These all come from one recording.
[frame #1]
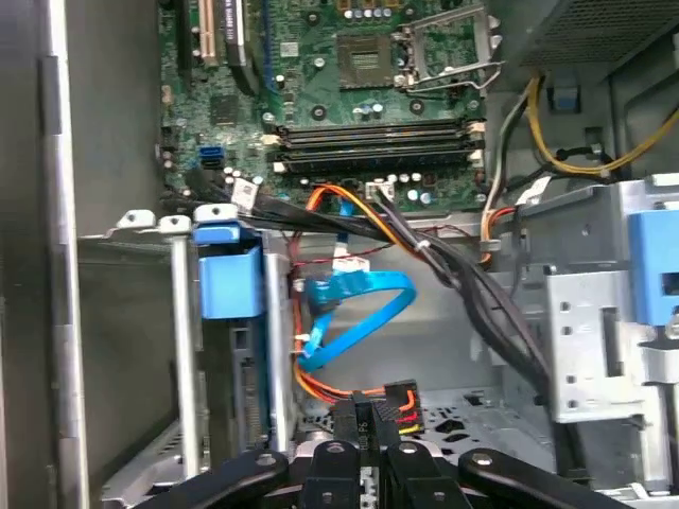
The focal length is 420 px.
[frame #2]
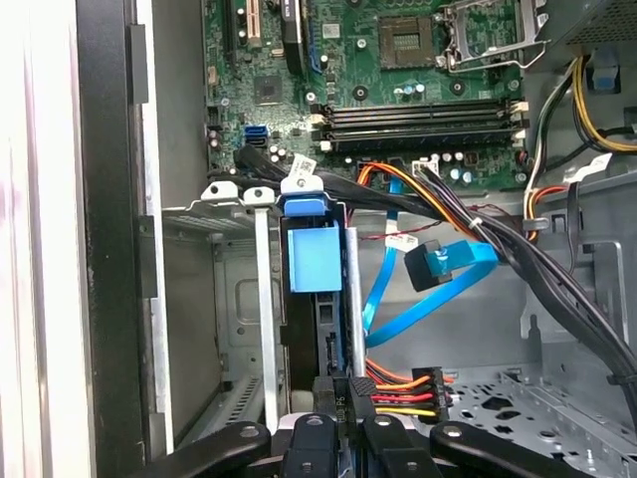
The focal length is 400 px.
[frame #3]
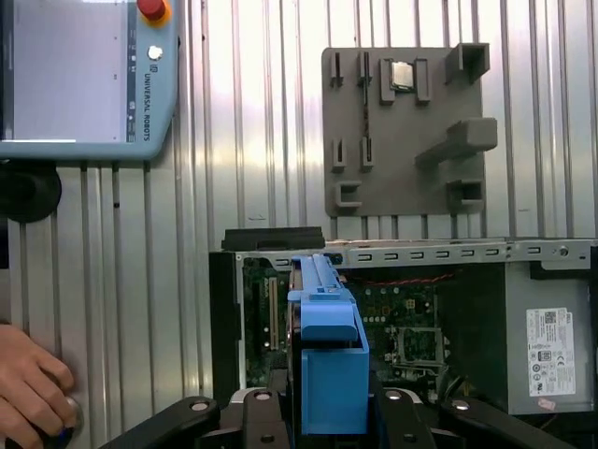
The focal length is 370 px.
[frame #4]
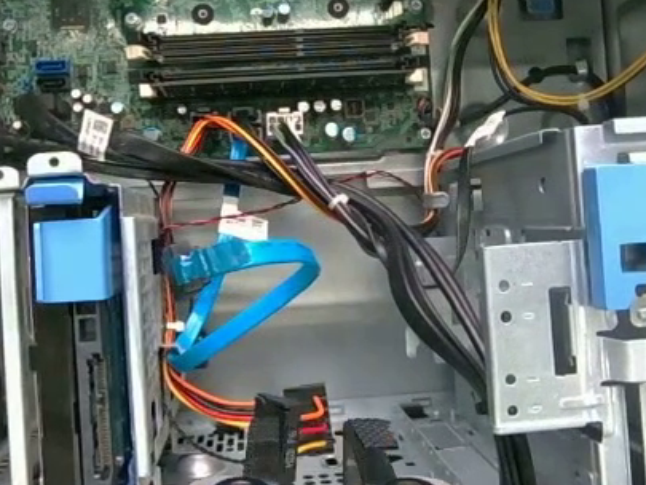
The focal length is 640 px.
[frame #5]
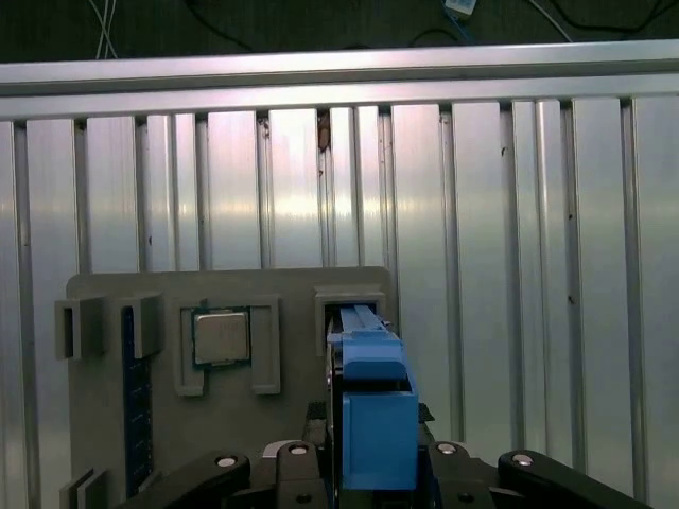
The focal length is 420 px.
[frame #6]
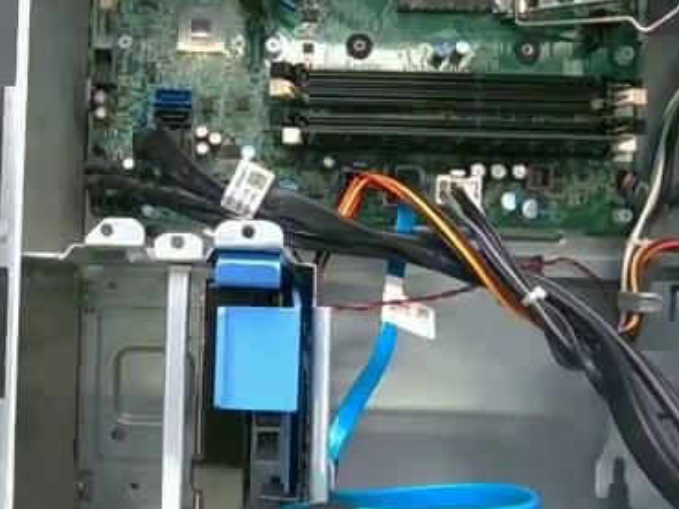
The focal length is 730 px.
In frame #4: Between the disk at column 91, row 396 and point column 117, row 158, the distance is 11.1 cm.
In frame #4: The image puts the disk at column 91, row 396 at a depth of 20.5 cm.
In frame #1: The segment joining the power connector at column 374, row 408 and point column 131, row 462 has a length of 14.4 cm.
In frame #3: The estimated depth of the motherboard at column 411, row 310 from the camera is 46.5 cm.
